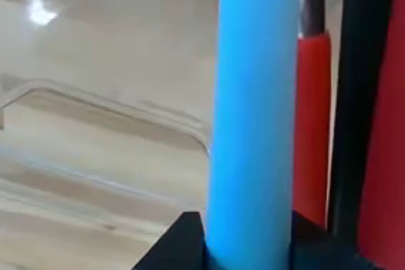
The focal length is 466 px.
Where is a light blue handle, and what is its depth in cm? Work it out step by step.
Location: (252, 91)
Edge pixels: (210, 158), (291, 162)
Span in pixels = √((291 - 210)² + (162 - 158)²) = 81 px
True span ≈ 1.5 cm
Depth = focal length × true span / span in pixels = 466 × 1.5 / 81 = 8.6 cm
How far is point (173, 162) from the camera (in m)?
0.27
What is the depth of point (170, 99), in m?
0.23
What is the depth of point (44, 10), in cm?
19.9
